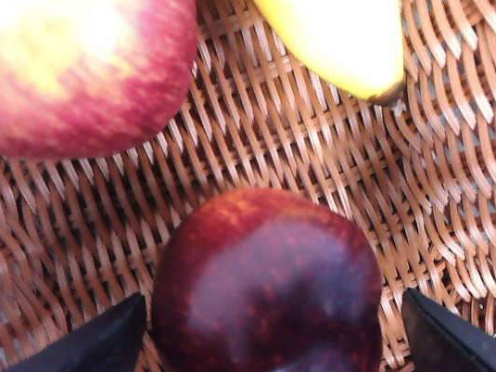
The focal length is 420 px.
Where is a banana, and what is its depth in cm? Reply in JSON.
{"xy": [337, 23], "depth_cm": 11.6}
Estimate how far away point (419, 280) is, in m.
0.156
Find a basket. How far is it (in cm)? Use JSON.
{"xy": [451, 182], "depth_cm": 13.9}
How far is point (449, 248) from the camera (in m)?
0.151
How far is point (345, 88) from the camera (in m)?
0.128
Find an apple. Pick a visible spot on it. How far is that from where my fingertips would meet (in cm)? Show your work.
Where the fingertips would meet: pixel (279, 302), depth ≈ 12.3 cm
Apple: pixel (265, 327), depth ≈ 8.8 cm
Ahead = object depth - fingertip depth = 8.8 - 12.3 = -3.5 cm
Right of the fingertips ≈ -0.3 cm
Down from the fingertips ≈ -0.3 cm
Distance = sqrt(ahead^2 + right^2 + down^2) = sqrt((-3.5)^2 + (-0.3)^2 + (-0.3)^2) = 3.5 cm
